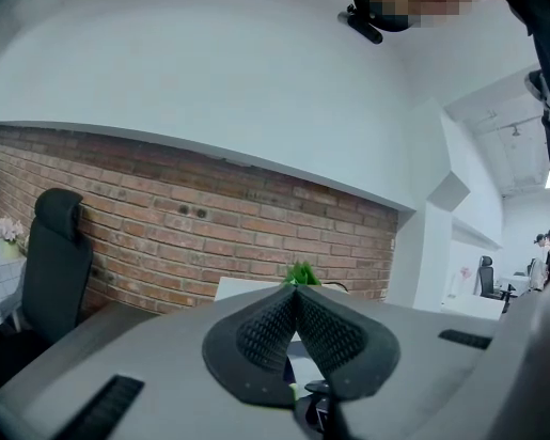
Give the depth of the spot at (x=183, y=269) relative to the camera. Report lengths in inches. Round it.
The depth is 23 inches.
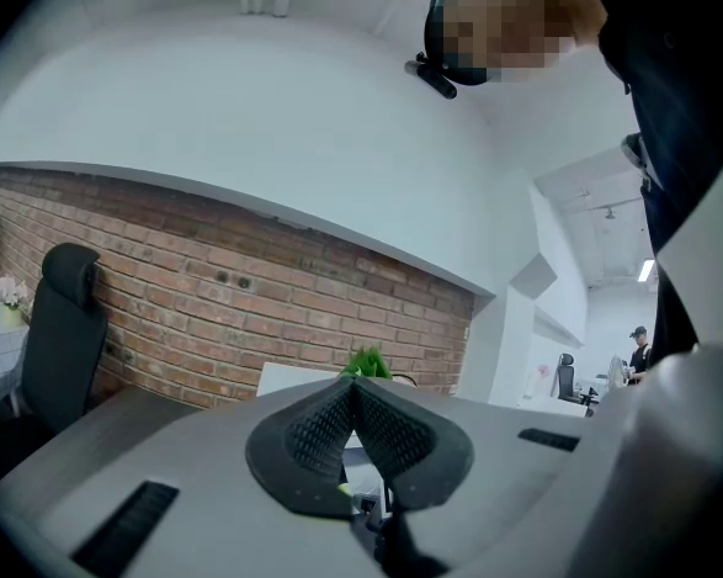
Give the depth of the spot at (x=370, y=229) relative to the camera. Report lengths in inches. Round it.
The depth is 21 inches.
